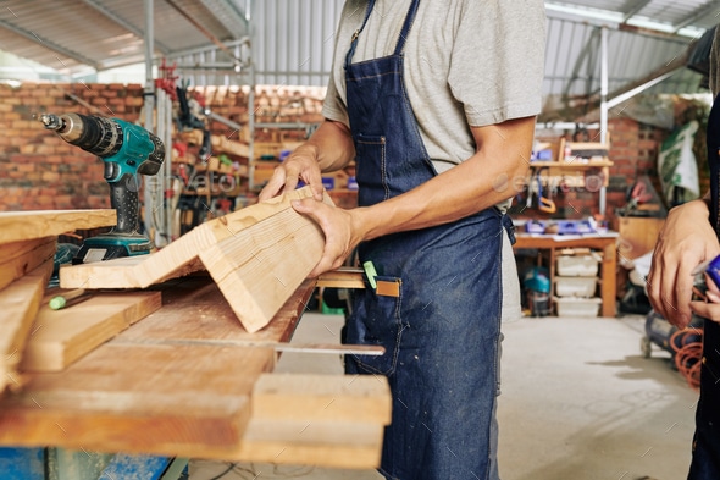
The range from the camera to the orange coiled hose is 3.39 m.
